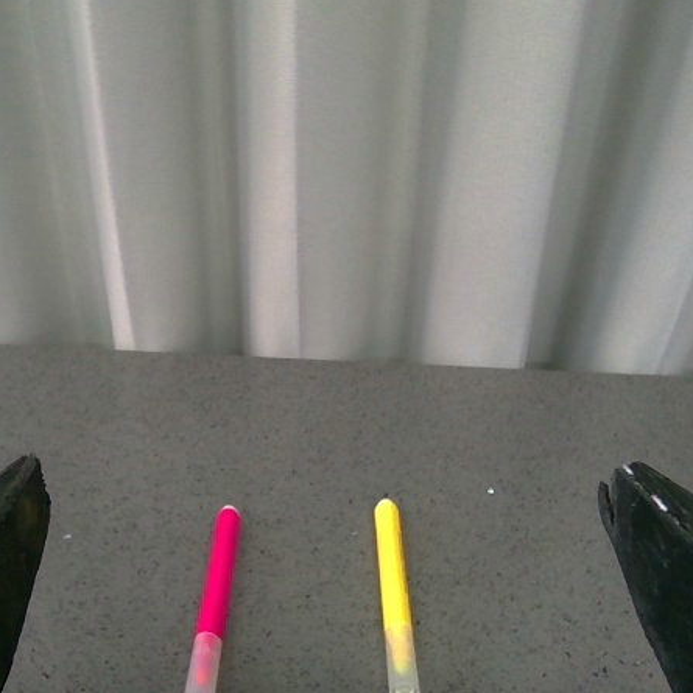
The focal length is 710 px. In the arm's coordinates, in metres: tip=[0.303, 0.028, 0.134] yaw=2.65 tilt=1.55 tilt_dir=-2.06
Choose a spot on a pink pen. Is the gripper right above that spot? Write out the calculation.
Pink pen: at (207, 650)
Spot straight below the gripper: below the image
Offset right in the image ≈ -0.051 m
Offset up in the image ≈ 0.120 m
Image right, in the arm's axes = (cos(yaw), sin(yaw)) = (cos(2.65), sin(2.65)) = (-0.882, 0.472)
Image up, in the arm's axes = (-sin(yaw), cos(yaw)) = (-0.472, -0.882)
Move = offset right × image right + offset up × image up = -0.051 × (-0.882, 0.472) + 0.120 × (-0.472, -0.882) = (-0.012, -0.130) m
Goal = tip + move = (0.303, 0.028) + (-0.012, -0.130) = (0.291, -0.102) m
Length of the move = √((-0.012)² + (-0.130)²) = 0.131 m
Lined up (within 0.02 m)? 0.131 ≥ 0.02, so no
